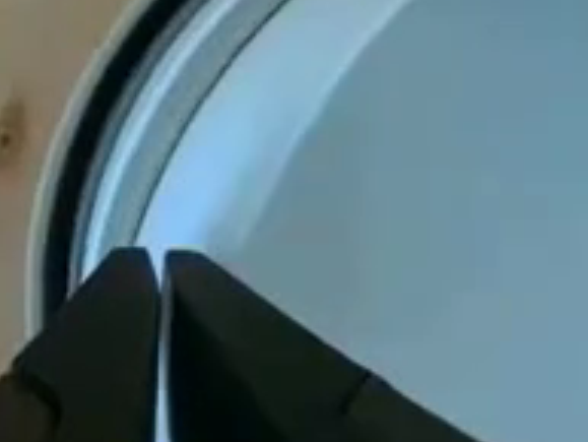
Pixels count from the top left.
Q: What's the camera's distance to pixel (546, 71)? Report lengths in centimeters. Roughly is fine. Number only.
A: 16
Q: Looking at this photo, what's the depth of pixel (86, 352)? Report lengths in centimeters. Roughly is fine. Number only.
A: 8
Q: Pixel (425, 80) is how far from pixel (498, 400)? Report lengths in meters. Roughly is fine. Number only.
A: 0.06
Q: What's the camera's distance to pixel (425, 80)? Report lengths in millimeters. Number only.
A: 147
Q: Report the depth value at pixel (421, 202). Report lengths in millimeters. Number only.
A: 155
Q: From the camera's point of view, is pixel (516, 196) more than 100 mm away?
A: yes
